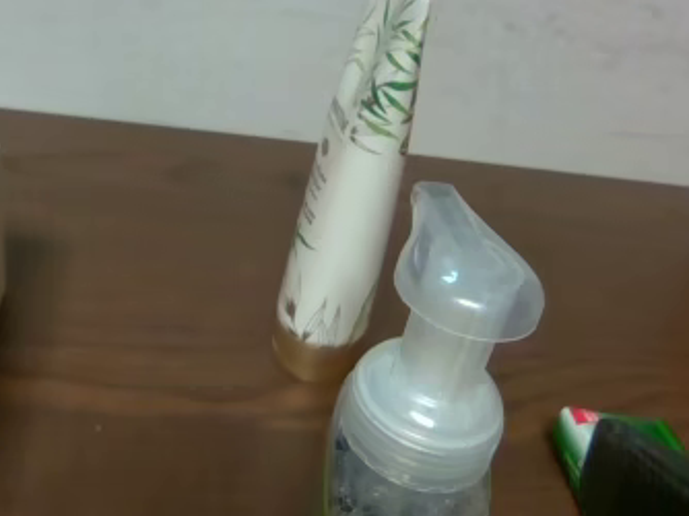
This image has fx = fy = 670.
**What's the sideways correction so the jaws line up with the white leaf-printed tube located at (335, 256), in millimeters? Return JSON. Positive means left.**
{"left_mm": -39}

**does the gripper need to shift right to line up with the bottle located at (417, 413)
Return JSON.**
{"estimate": true}

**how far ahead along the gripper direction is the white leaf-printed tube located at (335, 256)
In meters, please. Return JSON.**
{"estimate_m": 0.208}

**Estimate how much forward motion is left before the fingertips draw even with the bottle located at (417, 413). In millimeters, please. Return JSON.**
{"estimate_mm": 60}

